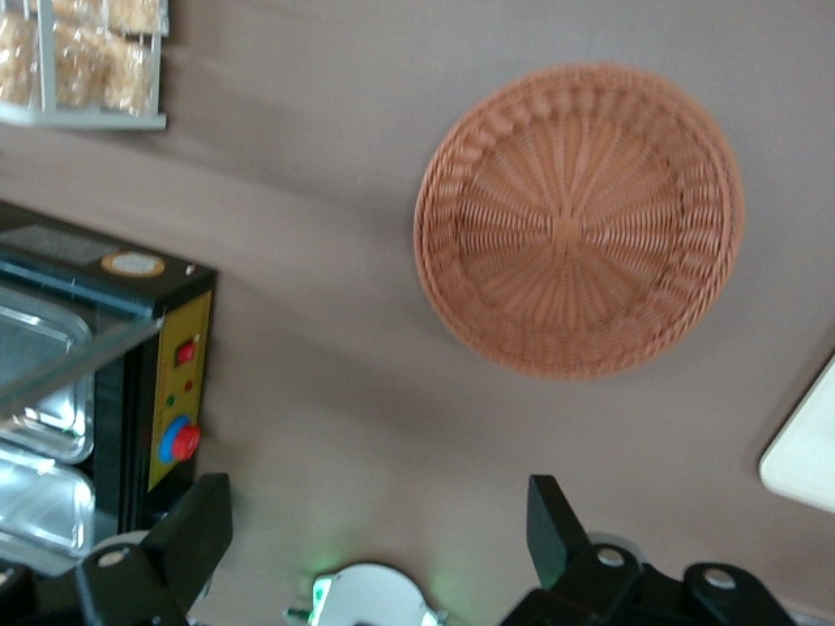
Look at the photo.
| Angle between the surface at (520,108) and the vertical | 30° |
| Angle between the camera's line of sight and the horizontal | 68° |
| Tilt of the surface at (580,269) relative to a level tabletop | 1° |
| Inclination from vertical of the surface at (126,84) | 79° |
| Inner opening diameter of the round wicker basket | 27.3 centimeters |
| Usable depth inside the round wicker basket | 4.6 centimeters |
